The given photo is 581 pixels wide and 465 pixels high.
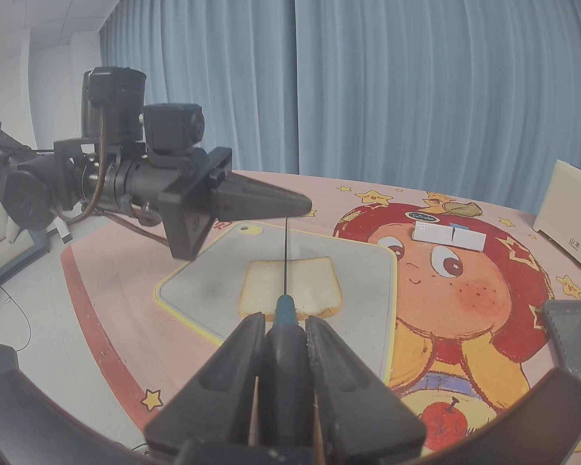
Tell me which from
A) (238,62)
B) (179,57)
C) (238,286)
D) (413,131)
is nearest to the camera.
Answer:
(238,286)

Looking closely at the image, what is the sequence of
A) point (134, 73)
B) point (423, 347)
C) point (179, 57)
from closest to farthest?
point (134, 73) → point (423, 347) → point (179, 57)

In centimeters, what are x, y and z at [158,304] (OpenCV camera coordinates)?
(-14.8, 8.4, 19.2)

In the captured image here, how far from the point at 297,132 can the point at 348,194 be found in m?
0.699

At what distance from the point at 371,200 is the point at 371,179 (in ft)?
2.077

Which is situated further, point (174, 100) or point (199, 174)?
point (174, 100)

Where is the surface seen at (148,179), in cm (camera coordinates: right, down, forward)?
(-10.1, -3.6, 11.9)

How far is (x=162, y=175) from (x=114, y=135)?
60mm

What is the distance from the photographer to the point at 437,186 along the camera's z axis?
0.808m

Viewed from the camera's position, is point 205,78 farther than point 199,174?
Yes

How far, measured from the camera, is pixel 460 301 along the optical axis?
172 millimetres

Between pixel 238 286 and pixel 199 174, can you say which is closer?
pixel 199 174

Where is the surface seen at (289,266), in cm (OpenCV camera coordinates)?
(-0.1, 3.9, 22.7)

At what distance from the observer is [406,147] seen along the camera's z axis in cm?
80.4

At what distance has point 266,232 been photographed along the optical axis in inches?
12.27

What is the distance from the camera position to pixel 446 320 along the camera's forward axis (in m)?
0.158

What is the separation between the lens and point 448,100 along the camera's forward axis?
60.6 cm

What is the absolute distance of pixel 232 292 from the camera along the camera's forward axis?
0.208 meters

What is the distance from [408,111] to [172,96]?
1.693 m

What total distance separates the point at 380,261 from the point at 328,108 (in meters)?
0.890

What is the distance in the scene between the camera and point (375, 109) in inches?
30.67

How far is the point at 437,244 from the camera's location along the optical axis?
25.8 cm

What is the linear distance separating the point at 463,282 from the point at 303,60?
1063 mm
